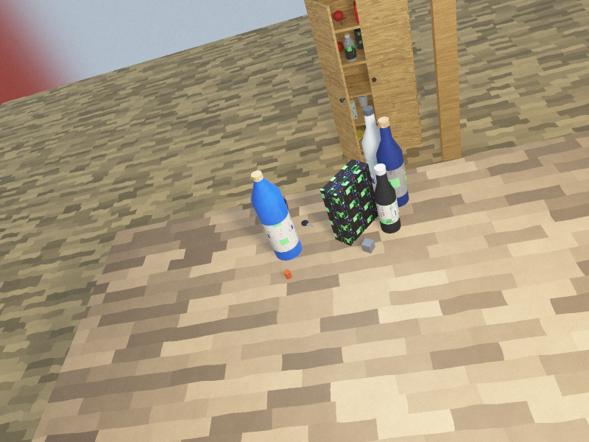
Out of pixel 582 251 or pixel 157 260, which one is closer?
pixel 582 251

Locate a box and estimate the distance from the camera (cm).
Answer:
(350,201), 128.5 cm

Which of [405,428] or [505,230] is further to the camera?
[505,230]

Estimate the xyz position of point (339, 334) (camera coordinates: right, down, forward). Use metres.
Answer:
(0.114, 0.290, 1.162)

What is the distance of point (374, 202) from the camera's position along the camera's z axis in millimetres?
1380

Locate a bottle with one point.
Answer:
(386, 202)

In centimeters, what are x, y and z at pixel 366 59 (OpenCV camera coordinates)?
(41.9, -94.3, 264.4)

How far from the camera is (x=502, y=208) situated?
4.282ft

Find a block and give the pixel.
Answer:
(368, 245)

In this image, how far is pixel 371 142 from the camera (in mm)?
1363

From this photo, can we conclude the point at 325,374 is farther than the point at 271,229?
No

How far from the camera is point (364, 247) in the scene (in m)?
1.318

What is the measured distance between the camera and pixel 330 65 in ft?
8.479

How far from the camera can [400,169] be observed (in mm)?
1334

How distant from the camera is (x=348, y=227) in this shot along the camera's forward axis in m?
1.323

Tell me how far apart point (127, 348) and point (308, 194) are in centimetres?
75.9

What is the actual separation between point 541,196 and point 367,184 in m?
0.496

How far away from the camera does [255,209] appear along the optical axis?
1270mm

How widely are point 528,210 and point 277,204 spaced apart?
0.704 metres

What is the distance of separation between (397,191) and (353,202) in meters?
0.169
